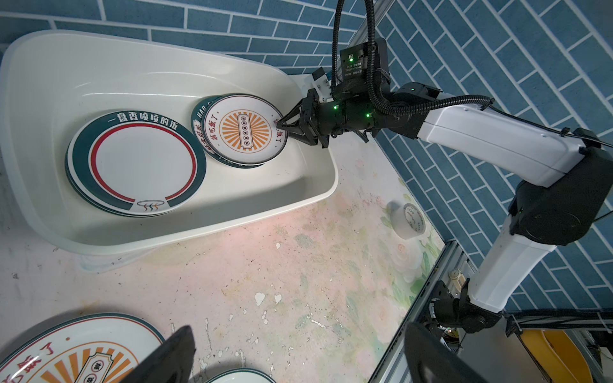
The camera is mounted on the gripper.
(1) Which object, the surface at [516, 158] or the top sunburst plate at [243, 130], has more distance to the camera? Answer in a sentence.
Solution: The top sunburst plate at [243, 130] sits farther back.
(2) From where the camera stands, is the surface at [342, 179] or the green-banded plate at [142, 162] closer? Tell me briefly.
Solution: The green-banded plate at [142, 162], I think.
(3) How far back from the lens is the surface at [178, 319], in cm? Answer in a sentence.
Solution: I'd estimate 31.7 cm.
